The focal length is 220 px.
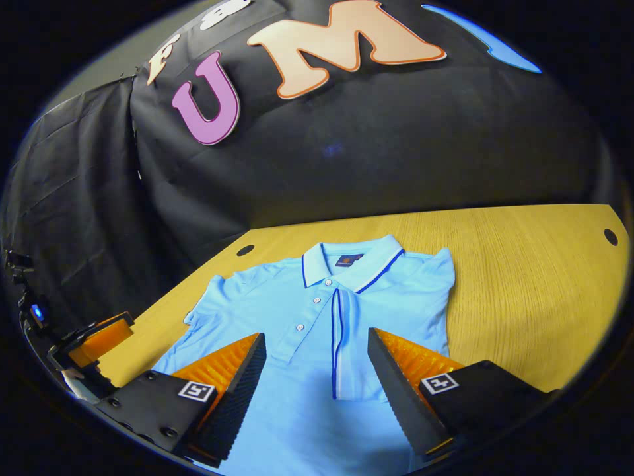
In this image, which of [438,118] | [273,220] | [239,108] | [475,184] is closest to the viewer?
[438,118]

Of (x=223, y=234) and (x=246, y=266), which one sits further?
(x=223, y=234)

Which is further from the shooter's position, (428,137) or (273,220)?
(273,220)

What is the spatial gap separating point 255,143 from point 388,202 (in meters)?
0.33

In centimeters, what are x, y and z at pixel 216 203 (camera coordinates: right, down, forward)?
(-31.1, -12.4, 59.5)

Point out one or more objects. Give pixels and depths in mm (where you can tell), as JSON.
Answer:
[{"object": "table", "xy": [519, 277]}, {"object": "shirt", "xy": [288, 298], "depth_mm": 284}]

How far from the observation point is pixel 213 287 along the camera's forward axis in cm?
38.1

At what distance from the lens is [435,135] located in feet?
0.94

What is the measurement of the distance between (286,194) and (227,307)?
1.043ft

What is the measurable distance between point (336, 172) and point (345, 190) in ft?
0.16

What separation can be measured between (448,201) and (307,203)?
0.31m

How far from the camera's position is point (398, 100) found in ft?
0.90

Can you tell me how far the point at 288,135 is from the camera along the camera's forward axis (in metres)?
0.40

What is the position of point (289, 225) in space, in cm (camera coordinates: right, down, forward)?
(-7.3, -3.9, 55.8)

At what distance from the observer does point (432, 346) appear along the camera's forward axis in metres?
0.13

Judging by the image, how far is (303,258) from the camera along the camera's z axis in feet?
1.20

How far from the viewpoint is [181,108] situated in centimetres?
42.1

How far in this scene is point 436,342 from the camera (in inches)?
5.36
